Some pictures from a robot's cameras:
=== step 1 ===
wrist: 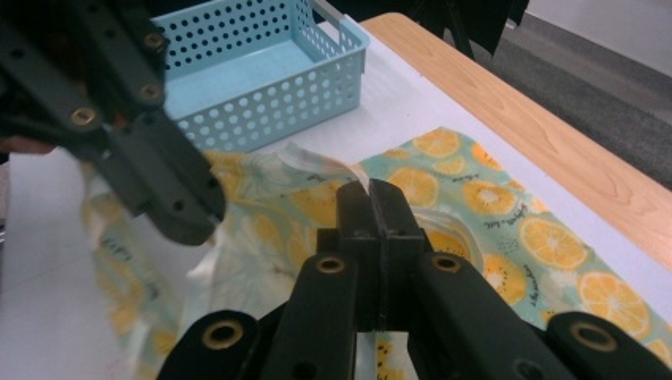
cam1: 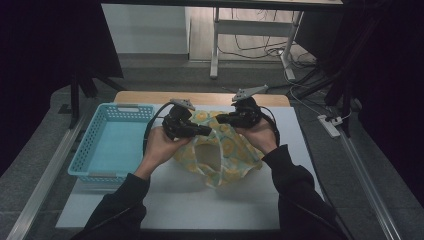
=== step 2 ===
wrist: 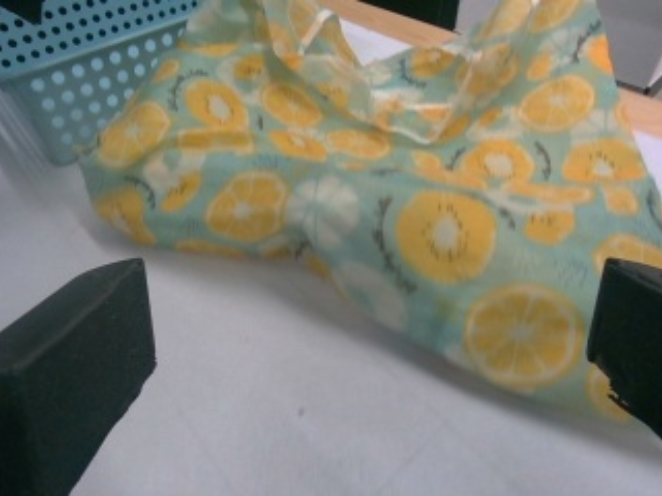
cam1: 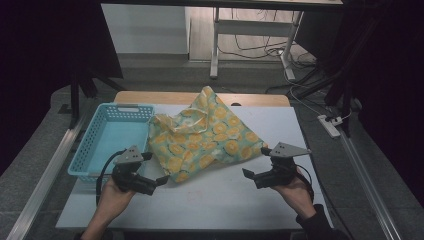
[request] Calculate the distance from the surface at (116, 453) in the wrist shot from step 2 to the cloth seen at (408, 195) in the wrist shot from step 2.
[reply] 187 mm
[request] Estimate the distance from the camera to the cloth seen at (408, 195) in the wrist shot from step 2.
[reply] 225 mm
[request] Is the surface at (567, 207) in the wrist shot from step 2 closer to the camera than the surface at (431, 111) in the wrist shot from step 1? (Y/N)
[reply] Y
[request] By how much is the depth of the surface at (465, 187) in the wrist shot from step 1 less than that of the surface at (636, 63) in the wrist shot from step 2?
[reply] 1127 mm
